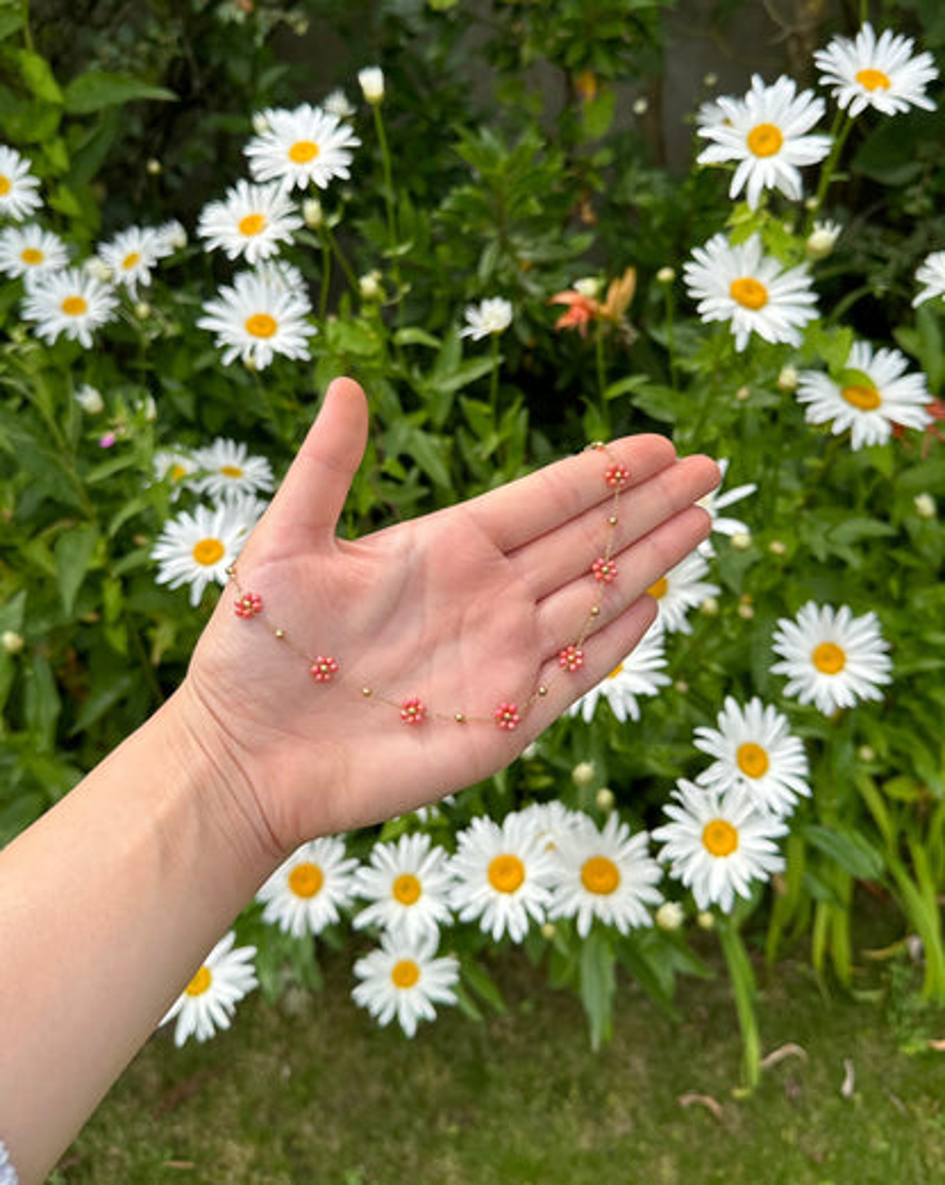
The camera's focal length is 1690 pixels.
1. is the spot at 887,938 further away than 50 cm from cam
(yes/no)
yes
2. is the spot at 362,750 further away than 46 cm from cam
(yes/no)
yes
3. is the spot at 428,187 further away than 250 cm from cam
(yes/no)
no
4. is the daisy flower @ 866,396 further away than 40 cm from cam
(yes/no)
yes
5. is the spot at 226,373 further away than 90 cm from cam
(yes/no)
yes
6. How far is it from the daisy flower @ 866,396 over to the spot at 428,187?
440 mm
